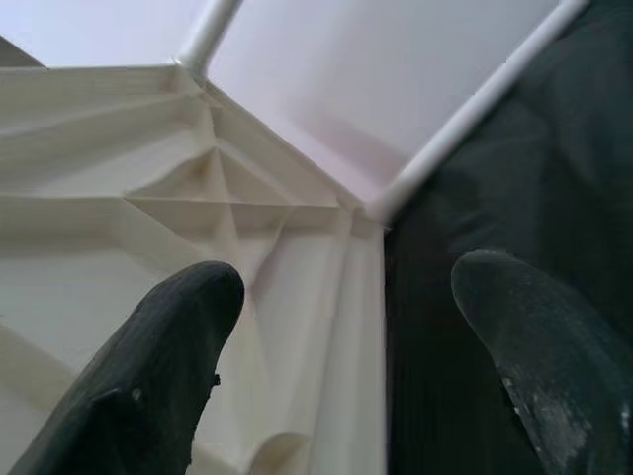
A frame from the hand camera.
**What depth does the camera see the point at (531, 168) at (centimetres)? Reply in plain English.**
The range from the camera to the point at (531, 168) is 35.1 cm.

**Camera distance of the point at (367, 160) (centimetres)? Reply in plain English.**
The camera is separated from the point at (367, 160) by 69.3 cm.

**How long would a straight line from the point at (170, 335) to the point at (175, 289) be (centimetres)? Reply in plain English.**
Between the point at (170, 335) and the point at (175, 289), the distance is 1.4 cm.

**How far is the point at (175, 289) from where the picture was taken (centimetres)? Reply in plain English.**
The point at (175, 289) sits 7.8 cm from the camera.

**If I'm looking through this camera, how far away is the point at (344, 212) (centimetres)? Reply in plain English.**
Looking through the camera, the point at (344, 212) is about 53.4 cm away.

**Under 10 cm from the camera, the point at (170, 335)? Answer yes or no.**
yes

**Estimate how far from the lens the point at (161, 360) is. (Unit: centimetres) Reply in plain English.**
The point at (161, 360) has a depth from the camera of 6.3 cm.

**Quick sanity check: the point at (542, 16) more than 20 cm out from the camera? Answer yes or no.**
yes

